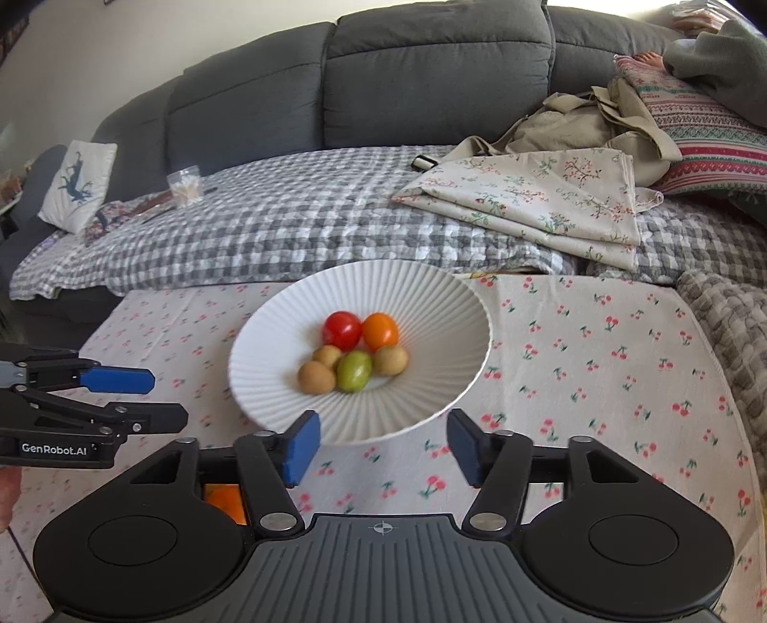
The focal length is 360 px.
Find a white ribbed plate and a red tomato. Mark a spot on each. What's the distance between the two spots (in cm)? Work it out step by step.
White ribbed plate: at (443, 321), depth ≈ 29.8 cm
Red tomato: at (342, 329), depth ≈ 29.8 cm
Offset in the image plane ≈ 8.5 cm
Depth offset = 29.8 - 29.8 = 0.0 cm
Straight-line distance = √(offset in the image plane² + depth offset²) = √(8.5² + 0.0²) = 8.5 cm
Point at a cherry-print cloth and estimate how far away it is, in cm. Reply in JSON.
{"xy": [608, 360], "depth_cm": 25.5}
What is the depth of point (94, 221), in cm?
75.2
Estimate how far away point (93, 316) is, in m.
0.592
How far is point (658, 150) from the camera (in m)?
0.334
